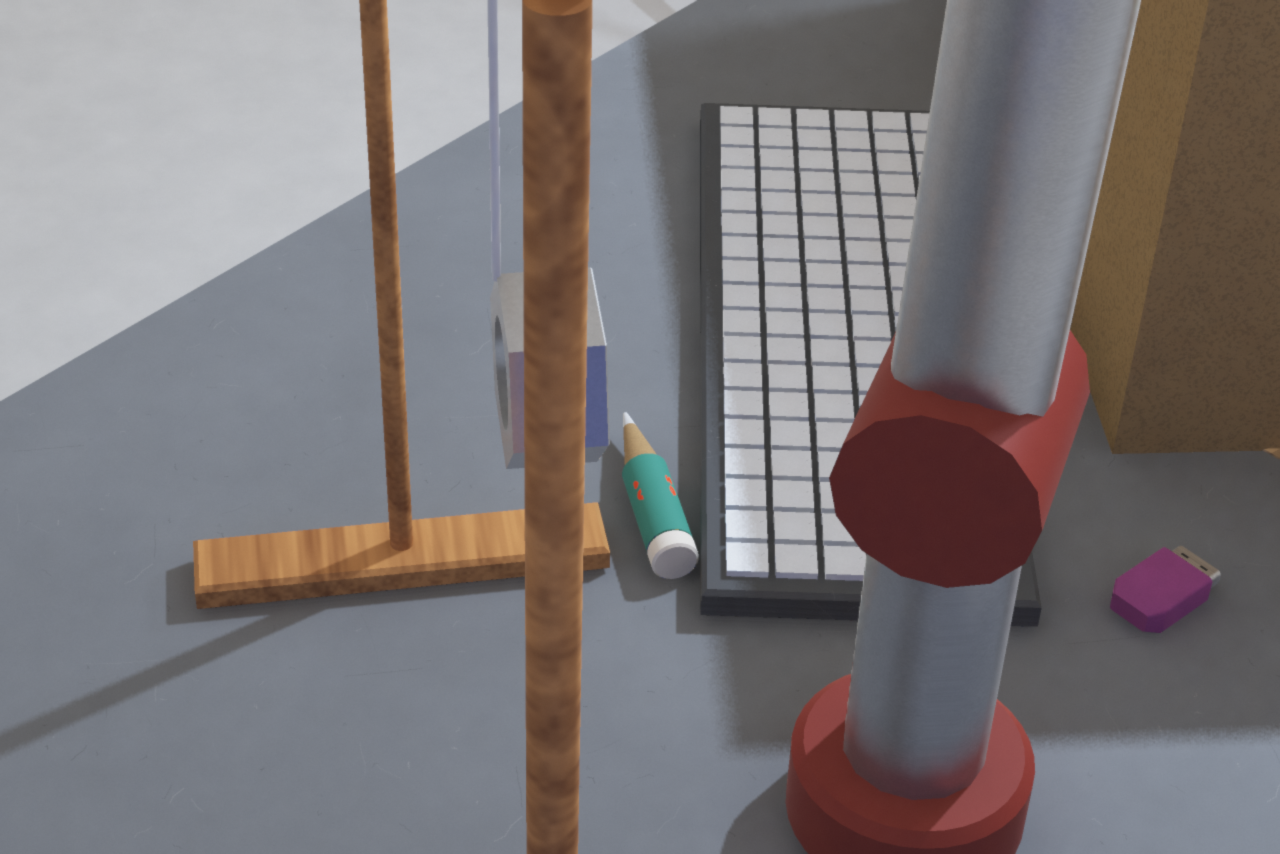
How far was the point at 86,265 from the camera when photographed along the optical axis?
2055mm

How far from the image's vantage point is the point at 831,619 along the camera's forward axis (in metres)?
0.86

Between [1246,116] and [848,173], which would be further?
[848,173]

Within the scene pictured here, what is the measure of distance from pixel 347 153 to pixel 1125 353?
1.40 metres

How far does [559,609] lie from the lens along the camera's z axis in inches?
13.59

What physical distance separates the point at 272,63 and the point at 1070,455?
5.096ft

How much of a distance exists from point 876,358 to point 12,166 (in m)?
1.42

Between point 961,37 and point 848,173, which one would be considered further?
point 848,173

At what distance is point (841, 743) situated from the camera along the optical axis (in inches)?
30.31

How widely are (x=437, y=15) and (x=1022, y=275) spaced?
6.188 feet

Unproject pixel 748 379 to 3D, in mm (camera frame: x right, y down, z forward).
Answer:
(46, -20, 953)

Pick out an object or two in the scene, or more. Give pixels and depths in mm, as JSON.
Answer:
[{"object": "plug", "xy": [1163, 589], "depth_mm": 867}]

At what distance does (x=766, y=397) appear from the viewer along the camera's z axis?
3.113ft

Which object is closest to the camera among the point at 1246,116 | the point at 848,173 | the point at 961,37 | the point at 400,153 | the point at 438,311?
the point at 961,37

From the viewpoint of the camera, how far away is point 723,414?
3.082ft

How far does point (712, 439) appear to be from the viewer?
0.93m

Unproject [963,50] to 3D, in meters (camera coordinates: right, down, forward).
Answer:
(0.084, -0.098, 0.582)

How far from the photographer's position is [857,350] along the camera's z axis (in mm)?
971
